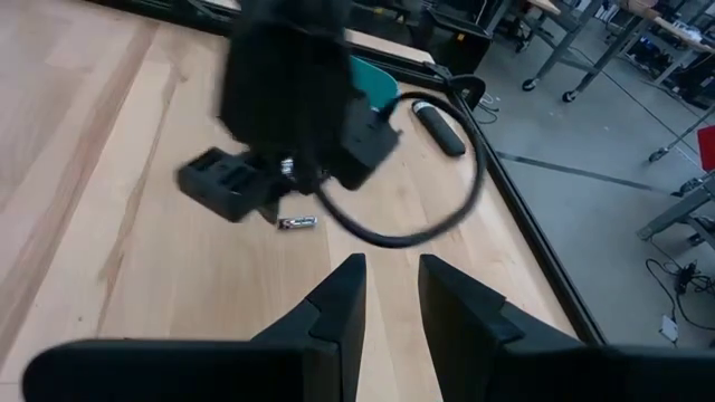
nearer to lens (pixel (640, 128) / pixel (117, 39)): pixel (117, 39)
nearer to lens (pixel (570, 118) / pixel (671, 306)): pixel (671, 306)
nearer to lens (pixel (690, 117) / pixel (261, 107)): pixel (261, 107)
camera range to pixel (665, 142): 385 cm
